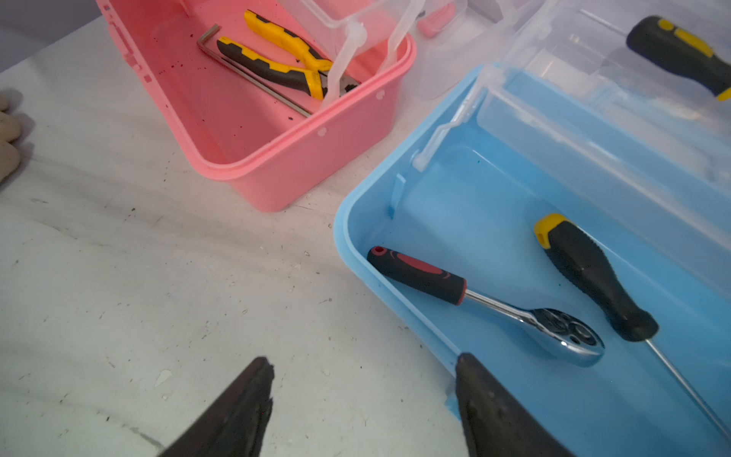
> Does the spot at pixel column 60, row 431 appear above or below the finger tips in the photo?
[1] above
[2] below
[2]
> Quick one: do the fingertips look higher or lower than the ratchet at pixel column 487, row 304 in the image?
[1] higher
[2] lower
[2]
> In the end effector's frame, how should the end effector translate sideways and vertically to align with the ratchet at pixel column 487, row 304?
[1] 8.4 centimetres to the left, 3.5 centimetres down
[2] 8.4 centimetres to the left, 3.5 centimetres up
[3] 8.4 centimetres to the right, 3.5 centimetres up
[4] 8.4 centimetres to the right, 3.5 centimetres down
[4]
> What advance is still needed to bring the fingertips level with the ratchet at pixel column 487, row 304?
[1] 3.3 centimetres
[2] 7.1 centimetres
[2]
